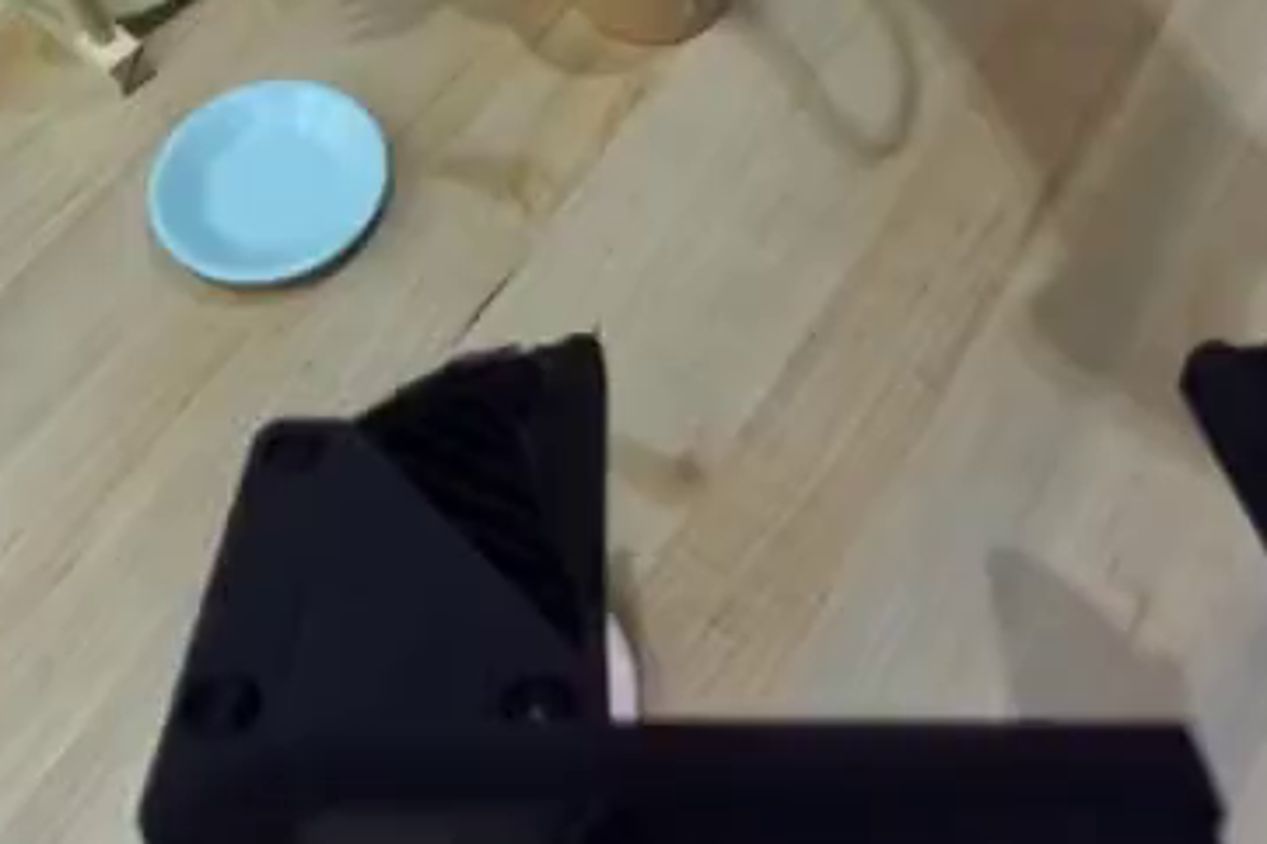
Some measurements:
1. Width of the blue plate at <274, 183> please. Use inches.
~3.2 in
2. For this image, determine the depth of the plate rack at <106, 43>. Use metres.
~0.445 m
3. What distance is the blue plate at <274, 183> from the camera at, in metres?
~0.430 m
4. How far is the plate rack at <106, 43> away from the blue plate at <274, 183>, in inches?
~3.2 in
